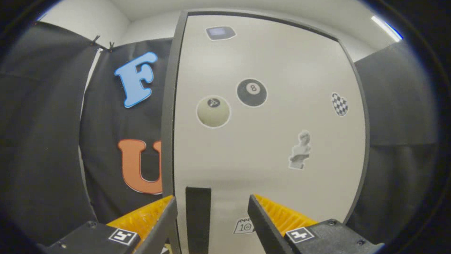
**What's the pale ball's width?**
Just about 4.2cm.

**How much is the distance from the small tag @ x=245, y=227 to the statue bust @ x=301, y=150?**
roughly 15.2cm

